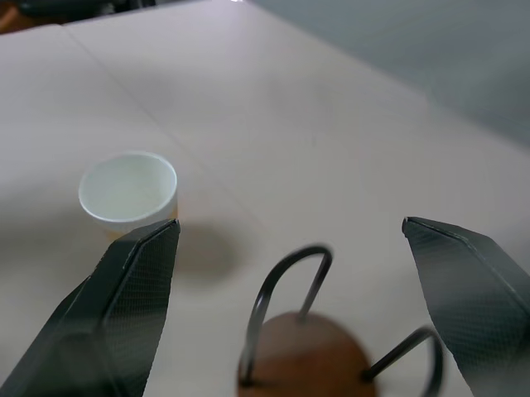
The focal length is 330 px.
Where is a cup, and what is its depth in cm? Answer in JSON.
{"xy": [127, 192], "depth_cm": 26.3}
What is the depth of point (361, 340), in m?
0.25
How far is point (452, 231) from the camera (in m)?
0.08
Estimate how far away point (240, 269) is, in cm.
29.5
